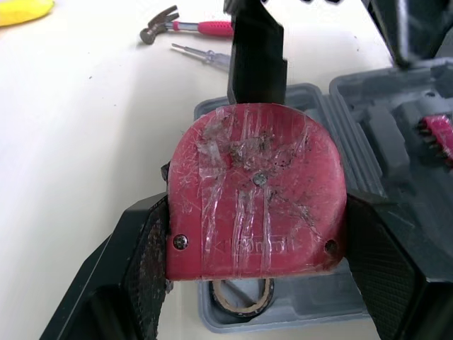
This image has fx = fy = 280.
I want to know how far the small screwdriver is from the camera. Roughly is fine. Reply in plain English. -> From the lens, the small screwdriver is about 338 millimeters away.
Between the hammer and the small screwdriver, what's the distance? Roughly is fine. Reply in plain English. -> The Euclidean distance from the hammer to the small screwdriver measures 73 millimeters.
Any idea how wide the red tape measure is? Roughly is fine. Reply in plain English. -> The red tape measure has a width of 57 millimeters.
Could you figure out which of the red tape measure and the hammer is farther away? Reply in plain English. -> Measured from the camera, the farther of the red tape measure and the hammer is the hammer.
